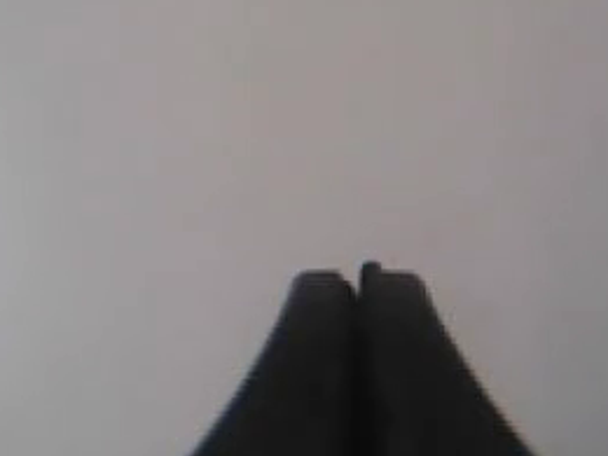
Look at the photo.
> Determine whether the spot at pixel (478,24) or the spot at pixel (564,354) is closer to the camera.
the spot at pixel (564,354)
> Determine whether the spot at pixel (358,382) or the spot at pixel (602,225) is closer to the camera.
the spot at pixel (358,382)
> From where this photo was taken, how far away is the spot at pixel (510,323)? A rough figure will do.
24 cm
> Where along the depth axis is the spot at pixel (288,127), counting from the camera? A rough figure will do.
28 cm
